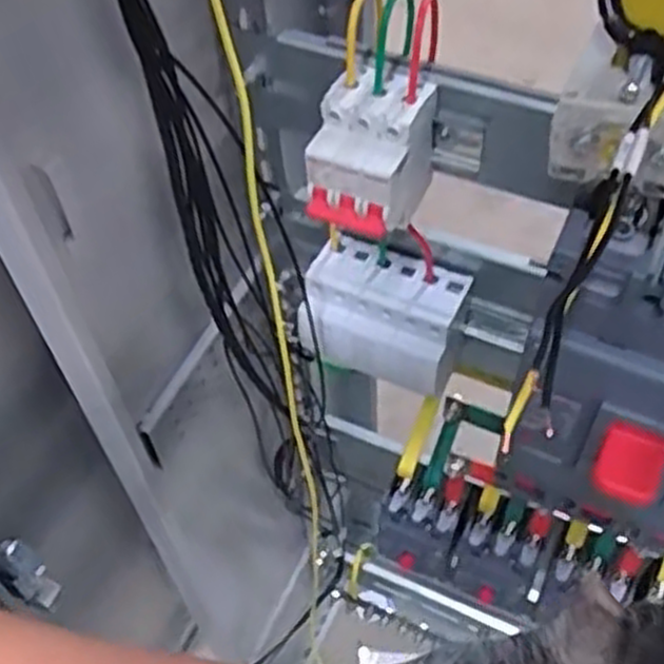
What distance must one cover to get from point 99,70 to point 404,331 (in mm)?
261

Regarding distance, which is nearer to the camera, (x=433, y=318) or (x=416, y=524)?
(x=433, y=318)

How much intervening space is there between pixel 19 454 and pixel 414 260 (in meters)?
0.341

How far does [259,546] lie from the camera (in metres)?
1.055

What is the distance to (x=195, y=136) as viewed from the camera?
487 mm

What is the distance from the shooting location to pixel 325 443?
0.909 meters

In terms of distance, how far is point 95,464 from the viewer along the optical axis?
76.6cm

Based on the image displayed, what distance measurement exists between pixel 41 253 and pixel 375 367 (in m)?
0.256

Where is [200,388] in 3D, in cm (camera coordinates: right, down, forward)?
(-10.6, 4.5, 67.9)

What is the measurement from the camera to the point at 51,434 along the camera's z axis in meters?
0.688

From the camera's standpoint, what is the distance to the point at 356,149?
47.0 cm

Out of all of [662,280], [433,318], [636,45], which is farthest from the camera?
[433,318]

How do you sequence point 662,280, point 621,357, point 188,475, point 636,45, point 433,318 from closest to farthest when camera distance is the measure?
point 636,45 < point 662,280 < point 621,357 < point 433,318 < point 188,475

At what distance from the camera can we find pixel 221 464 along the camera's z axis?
83.3cm

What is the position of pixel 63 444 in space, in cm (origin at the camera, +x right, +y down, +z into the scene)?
(-22.6, 9.5, 71.2)

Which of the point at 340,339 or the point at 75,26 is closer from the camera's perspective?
the point at 75,26

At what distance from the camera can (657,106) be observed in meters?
0.347

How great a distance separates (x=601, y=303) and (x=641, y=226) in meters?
0.048

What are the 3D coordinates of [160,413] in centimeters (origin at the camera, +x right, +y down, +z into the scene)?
(-12.9, 6.2, 63.6)

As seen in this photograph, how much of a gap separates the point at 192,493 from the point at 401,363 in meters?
0.323

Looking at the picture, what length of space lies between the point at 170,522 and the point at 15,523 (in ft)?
0.552

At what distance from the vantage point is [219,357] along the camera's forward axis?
692 millimetres

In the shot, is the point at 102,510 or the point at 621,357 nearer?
the point at 621,357
